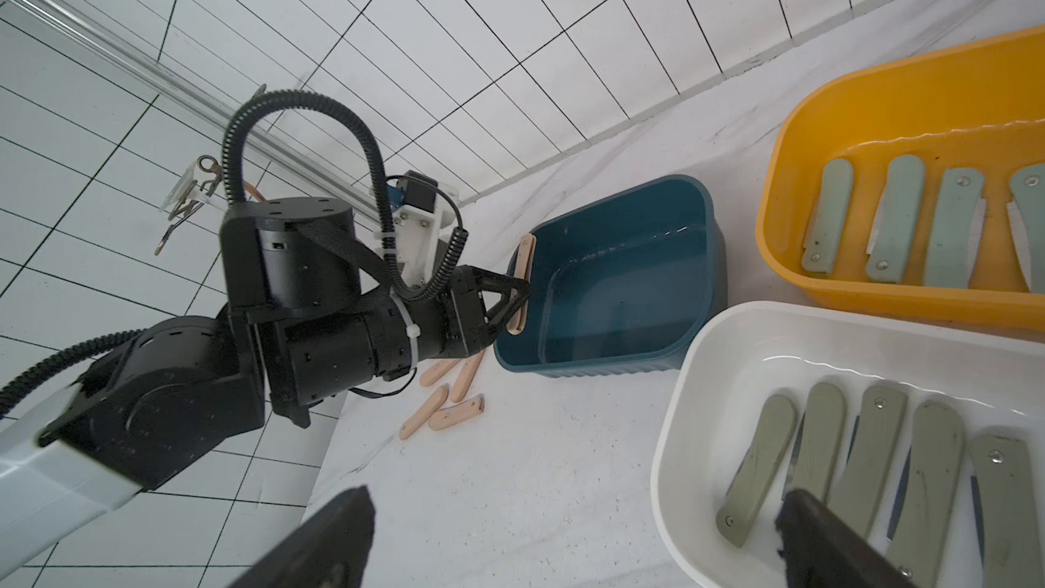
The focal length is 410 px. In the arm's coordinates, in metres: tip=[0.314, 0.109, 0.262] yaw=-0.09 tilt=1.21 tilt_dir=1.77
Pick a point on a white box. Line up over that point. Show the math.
White box: pixel (696, 367)
Where the gripper would land: (819, 574)
Error right in the picture ~ -0.032 m
Error up in the picture ~ 0.113 m
Picture right, in the arm's axes = (cos(yaw), sin(yaw)) = (cos(-0.09), sin(-0.09)) = (0.996, -0.090)
Picture up, in the arm's axes = (-sin(yaw), cos(yaw)) = (0.090, 0.996)
Move = error right * picture right + error up * picture up = -0.032 * (0.996, -0.090) + 0.113 * (0.090, 0.996) = (-0.022, 0.115) m
Goal = tip + move = (0.314, 0.109) + (-0.022, 0.115) = (0.292, 0.224) m
Length of the move = sqrt((-0.022)**2 + 0.115**2) = 0.117 m
Lined up already (within 0.02 m)? 0.117 >= 0.02, so no
